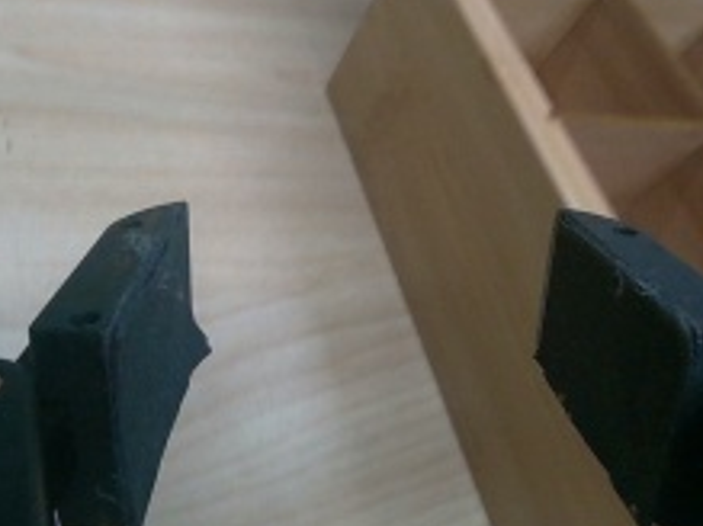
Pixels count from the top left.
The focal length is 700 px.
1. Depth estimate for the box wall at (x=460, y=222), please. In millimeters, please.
199
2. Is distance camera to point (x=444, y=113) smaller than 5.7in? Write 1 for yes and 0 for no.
0
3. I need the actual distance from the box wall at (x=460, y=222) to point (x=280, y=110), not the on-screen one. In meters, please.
0.09
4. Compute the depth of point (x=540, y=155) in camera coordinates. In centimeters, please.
17
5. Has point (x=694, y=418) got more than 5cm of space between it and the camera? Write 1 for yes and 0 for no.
1
